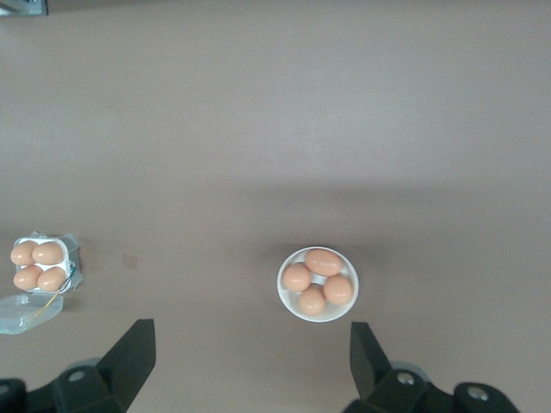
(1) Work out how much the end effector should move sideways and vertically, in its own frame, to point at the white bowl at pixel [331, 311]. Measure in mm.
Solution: right: 97 mm; down: 139 mm
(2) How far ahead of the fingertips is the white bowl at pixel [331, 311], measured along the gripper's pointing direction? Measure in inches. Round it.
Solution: 13 in
